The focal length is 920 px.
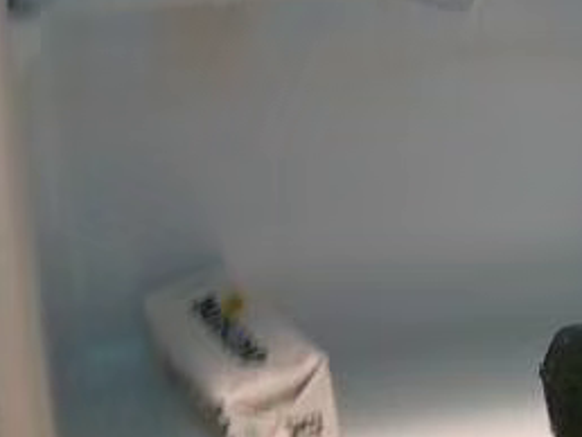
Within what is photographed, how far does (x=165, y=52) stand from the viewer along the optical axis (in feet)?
1.180

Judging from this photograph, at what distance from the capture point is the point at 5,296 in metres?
0.188

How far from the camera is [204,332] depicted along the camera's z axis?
367 mm

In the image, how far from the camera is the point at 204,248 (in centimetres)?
39.6

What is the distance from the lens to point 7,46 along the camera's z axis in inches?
6.82

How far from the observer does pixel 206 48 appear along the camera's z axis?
364mm

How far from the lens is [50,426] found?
0.204 metres

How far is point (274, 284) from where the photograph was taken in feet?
1.346

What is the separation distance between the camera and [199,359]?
1.160 feet
